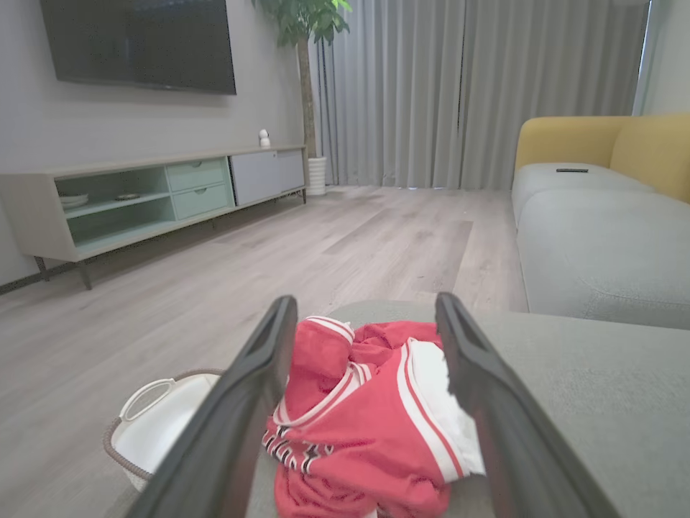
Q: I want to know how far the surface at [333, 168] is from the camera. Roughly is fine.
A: around 170 inches
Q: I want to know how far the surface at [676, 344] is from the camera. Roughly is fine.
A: around 14 inches
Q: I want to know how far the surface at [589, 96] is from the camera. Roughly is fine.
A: around 122 inches
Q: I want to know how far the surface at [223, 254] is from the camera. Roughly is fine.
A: around 79 inches
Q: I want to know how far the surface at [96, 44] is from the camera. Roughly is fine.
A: around 70 inches
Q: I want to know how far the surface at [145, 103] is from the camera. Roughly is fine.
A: around 85 inches
